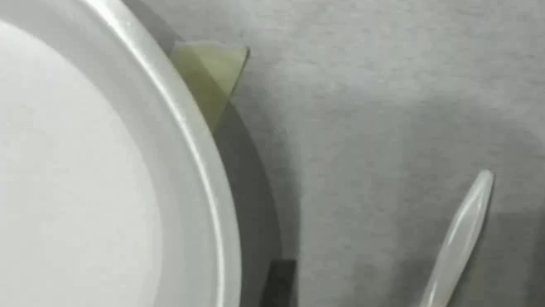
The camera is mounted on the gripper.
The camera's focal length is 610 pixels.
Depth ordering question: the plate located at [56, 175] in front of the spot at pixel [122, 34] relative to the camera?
Nope.
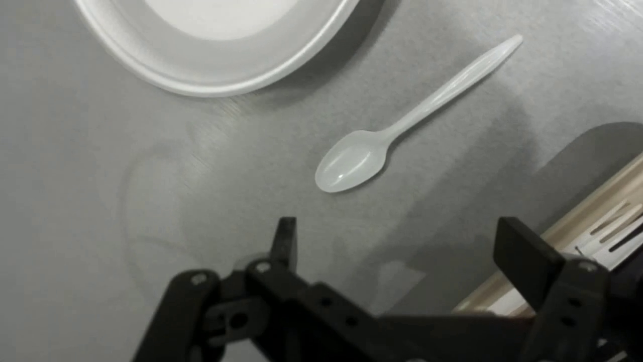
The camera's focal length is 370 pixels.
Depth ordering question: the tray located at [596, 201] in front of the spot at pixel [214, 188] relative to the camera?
Yep.
